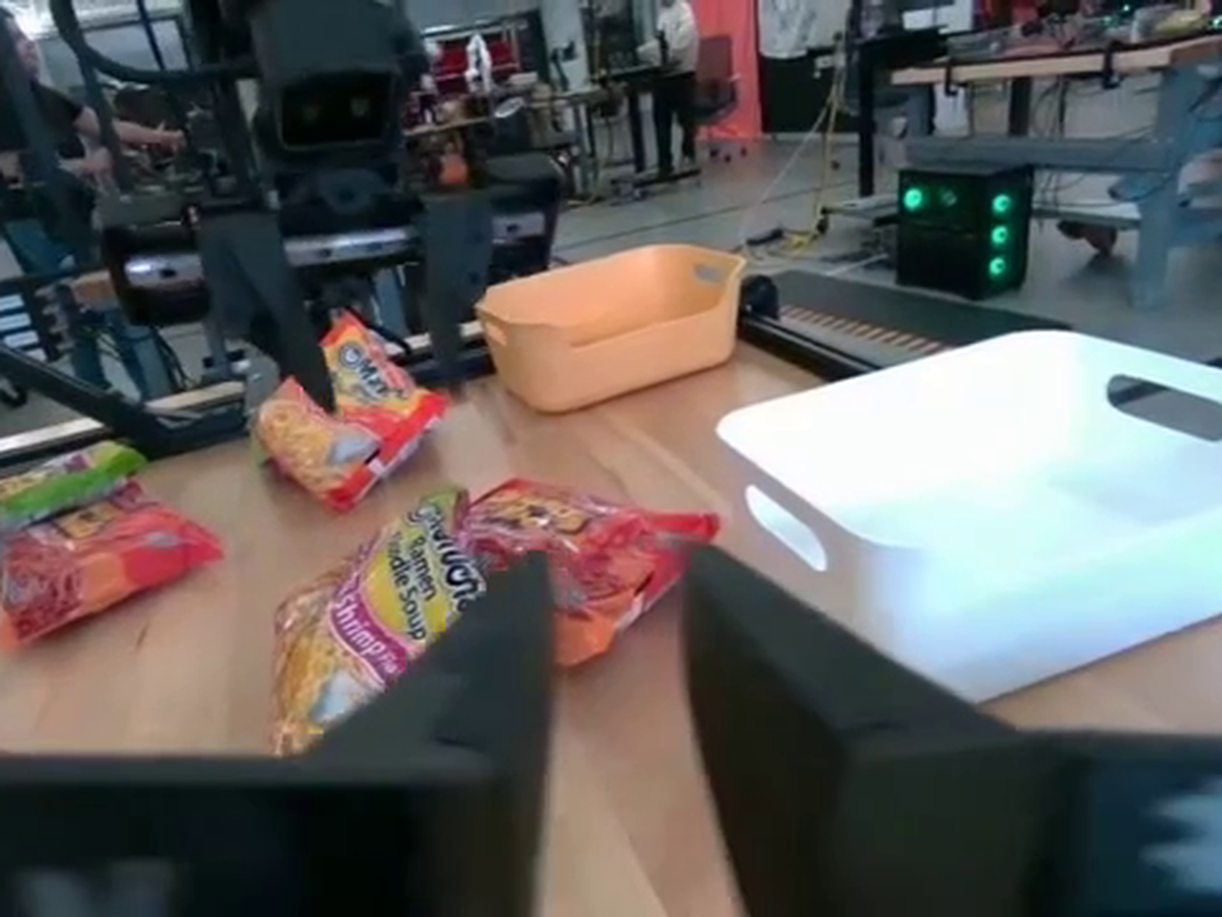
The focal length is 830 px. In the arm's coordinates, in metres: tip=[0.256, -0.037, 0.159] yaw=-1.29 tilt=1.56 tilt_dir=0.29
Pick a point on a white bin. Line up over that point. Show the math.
White bin: at (1037, 497)
Where the gripper would land: below the picture
Error right in the picture ~ 0.221 m
Error up in the picture ~ 0.281 m
Picture right, in the arm's axes = (cos(yaw), sin(yaw)) = (cos(-1.29), sin(-1.29)) = (0.277, -0.961)
Picture up, in the arm's axes = (-sin(yaw), cos(yaw)) = (0.961, 0.277)
Move = error right * picture right + error up * picture up = 0.221 * (0.277, -0.961) + 0.281 * (0.961, 0.277) = (0.331, -0.135) m
Goal = tip + move = (0.256, -0.037) + (0.331, -0.135) = (0.587, -0.172) m
Distance to move = sqrt(0.331**2 + (-0.135)**2) = 0.357 m
Lined up to begin with (within 0.02 m)? 0.357 >= 0.02, so no
